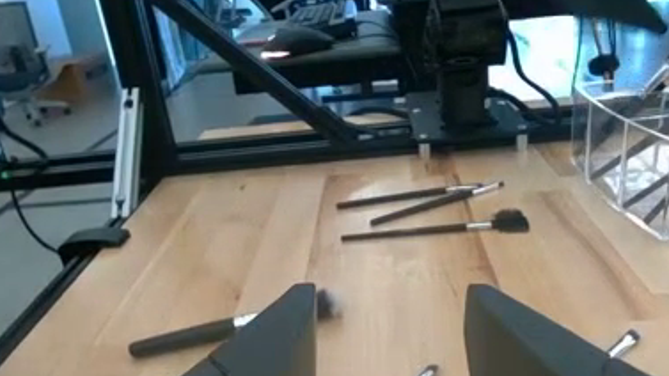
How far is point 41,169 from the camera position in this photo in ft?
2.309

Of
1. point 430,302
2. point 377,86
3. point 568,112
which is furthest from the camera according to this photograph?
point 377,86

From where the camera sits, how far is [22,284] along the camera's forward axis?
87.13 inches

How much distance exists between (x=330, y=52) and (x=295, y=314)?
0.909 meters

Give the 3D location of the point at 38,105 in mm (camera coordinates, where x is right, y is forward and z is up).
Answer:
(-2159, 4243, 598)

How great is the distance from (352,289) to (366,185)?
7.44 inches

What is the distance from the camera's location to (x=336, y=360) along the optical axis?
340 millimetres

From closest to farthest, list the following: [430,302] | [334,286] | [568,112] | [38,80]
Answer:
[430,302]
[334,286]
[568,112]
[38,80]

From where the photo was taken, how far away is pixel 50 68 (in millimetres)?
4343

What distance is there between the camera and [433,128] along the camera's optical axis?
0.655 meters

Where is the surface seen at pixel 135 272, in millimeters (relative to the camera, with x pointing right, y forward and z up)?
(-163, 472, -69)

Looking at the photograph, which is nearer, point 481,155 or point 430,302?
point 430,302

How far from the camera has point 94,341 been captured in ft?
1.271

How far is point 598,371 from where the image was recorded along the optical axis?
7.0 cm

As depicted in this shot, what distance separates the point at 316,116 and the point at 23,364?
0.386m

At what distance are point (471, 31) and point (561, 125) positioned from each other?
0.488 feet

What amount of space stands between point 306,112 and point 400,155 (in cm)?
11.6

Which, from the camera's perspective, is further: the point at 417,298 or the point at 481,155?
the point at 481,155

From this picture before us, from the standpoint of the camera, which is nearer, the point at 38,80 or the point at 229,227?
the point at 229,227

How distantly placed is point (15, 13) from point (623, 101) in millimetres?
4452

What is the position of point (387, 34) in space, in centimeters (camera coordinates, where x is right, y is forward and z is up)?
(9.4, 102.7, 26.9)

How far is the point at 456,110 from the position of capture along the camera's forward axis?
0.647 metres

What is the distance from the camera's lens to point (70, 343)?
389mm
